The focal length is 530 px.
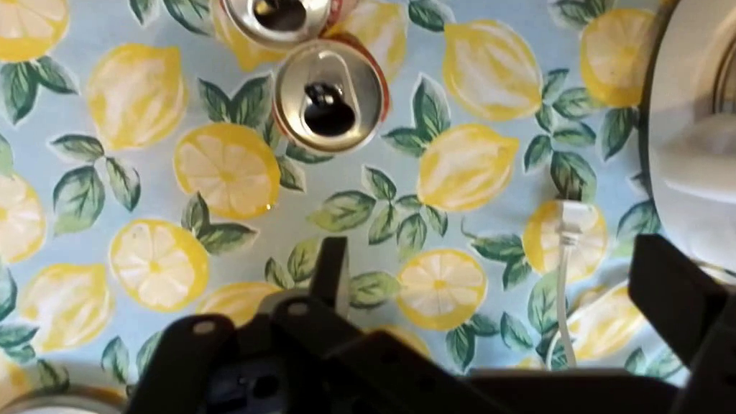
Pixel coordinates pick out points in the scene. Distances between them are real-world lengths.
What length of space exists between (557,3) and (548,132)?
0.098m

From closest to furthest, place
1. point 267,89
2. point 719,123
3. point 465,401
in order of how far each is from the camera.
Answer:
point 465,401
point 719,123
point 267,89

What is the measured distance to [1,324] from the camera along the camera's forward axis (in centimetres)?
44.4

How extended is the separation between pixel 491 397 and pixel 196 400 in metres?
0.048

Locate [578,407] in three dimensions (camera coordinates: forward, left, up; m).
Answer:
(0.087, -0.035, -0.033)

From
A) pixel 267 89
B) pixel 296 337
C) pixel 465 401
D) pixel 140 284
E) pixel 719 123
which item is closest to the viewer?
pixel 465 401

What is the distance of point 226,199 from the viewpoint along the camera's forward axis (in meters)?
0.422

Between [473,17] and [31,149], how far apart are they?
34.5 cm

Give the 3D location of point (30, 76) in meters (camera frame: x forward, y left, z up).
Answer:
(0.392, 0.243, 0.095)

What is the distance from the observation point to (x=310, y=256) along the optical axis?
437mm

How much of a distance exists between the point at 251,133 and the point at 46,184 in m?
0.160

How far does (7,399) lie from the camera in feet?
1.516

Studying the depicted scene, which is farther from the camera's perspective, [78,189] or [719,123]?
[78,189]

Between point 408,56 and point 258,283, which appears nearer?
point 408,56

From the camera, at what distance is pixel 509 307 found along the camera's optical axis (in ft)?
1.496

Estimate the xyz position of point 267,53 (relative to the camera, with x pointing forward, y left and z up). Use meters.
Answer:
(0.392, 0.074, 0.114)

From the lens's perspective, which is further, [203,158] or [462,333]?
[462,333]

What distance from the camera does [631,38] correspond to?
396 mm

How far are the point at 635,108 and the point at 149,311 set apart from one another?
42.8cm

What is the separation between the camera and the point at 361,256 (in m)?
0.438

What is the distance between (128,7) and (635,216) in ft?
1.403

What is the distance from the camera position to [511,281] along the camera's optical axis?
44.9 cm

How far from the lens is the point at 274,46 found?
26.3 centimetres
